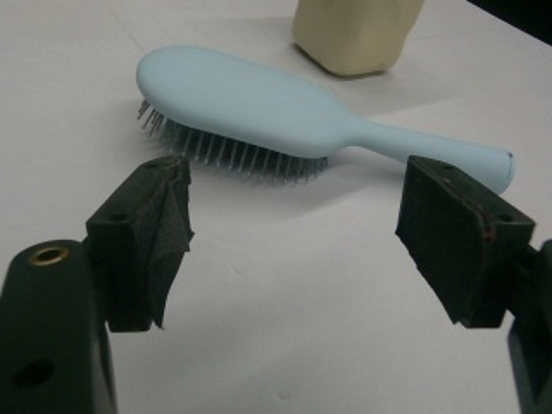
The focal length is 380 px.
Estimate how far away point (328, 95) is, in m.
0.226
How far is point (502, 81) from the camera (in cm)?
38.7
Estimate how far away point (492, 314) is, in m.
0.083
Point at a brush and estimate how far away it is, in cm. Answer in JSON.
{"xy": [273, 107], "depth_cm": 19.8}
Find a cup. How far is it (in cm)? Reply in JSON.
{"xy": [354, 35], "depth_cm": 28.8}
